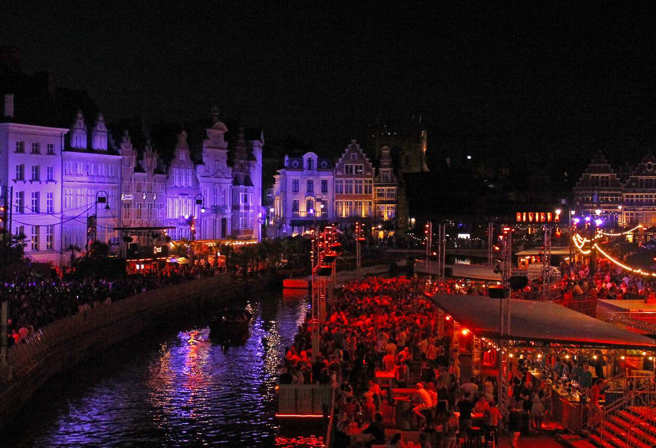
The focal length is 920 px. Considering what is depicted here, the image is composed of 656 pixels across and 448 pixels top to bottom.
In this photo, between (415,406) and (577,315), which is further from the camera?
(577,315)

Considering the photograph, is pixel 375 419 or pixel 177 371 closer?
pixel 375 419

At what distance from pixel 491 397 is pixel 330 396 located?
505 centimetres

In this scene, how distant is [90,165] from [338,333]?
38206 mm

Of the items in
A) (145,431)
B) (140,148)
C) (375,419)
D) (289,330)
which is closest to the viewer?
(375,419)

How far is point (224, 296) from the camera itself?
60500mm

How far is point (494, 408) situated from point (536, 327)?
305 centimetres

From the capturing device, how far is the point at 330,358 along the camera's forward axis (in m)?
27.4

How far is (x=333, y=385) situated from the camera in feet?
78.1

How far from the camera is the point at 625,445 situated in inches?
714

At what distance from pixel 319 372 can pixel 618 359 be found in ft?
26.8

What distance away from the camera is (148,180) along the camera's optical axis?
7377cm

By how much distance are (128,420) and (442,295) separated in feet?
36.8

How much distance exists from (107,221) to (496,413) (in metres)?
51.4

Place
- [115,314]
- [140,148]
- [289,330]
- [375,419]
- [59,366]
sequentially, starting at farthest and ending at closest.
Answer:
[140,148] → [289,330] → [115,314] → [59,366] → [375,419]

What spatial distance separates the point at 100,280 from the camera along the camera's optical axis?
47346 millimetres

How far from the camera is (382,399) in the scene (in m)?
23.2

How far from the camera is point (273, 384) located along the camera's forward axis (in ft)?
105

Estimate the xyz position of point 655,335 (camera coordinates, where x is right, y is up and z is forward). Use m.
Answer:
(8.67, -2.96, 24.44)

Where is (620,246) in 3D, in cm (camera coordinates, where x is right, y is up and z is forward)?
(1948, -151, 6133)

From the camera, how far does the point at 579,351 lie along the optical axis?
24887 millimetres

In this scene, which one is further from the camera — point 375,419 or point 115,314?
point 115,314

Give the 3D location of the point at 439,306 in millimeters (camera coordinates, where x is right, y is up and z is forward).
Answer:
(3369, -2487, 27767)
